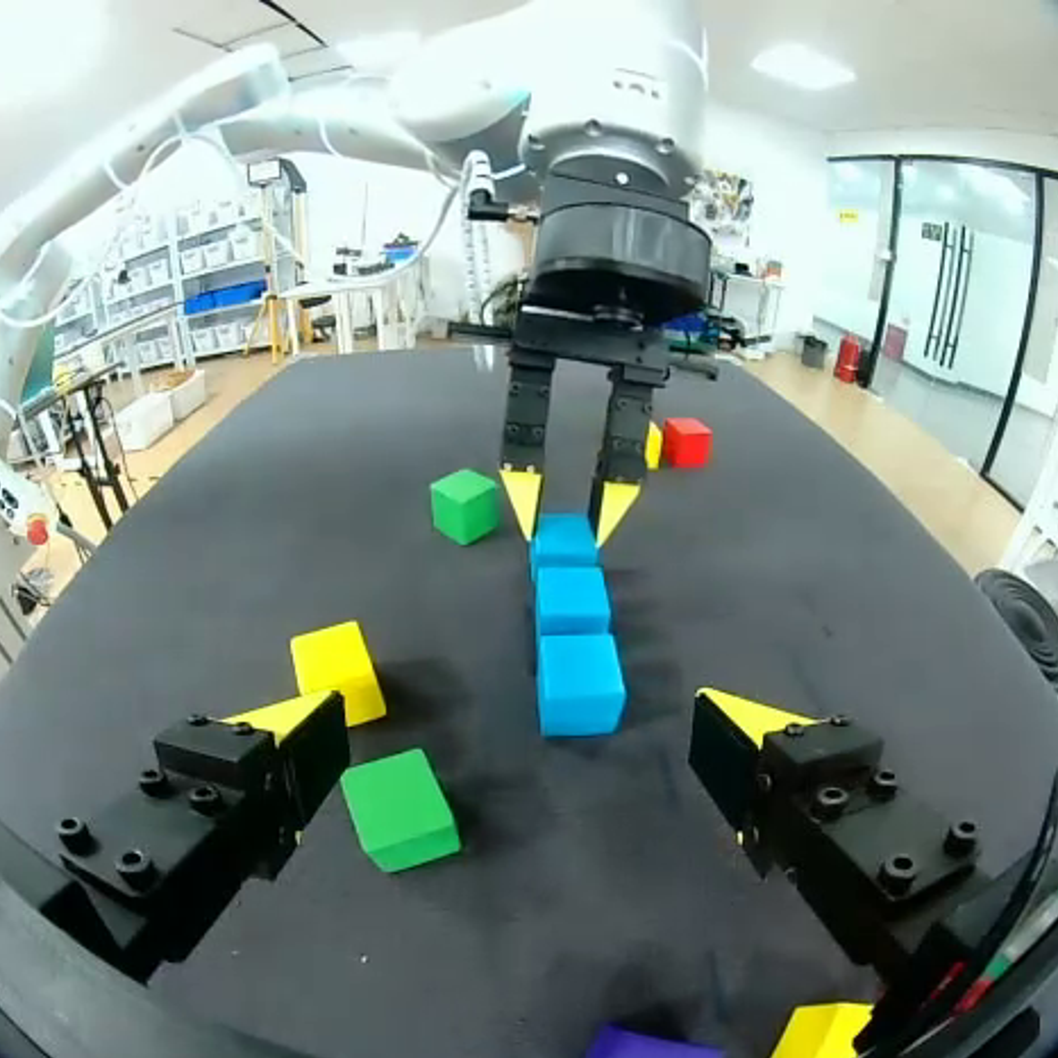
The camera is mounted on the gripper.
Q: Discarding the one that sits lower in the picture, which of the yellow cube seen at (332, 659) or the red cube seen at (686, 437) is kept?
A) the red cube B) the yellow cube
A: A) the red cube
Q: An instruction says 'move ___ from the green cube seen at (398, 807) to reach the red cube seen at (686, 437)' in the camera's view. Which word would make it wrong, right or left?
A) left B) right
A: A) left
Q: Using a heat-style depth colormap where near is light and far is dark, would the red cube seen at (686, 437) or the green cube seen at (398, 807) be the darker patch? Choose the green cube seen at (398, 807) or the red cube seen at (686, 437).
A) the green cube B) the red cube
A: B) the red cube
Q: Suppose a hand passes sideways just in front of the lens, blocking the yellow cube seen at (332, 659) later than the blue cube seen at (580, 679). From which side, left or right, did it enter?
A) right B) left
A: A) right
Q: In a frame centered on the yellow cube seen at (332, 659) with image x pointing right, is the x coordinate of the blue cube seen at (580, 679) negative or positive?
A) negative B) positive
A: B) positive
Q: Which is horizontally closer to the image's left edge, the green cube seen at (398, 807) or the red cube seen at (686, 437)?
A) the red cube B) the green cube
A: B) the green cube
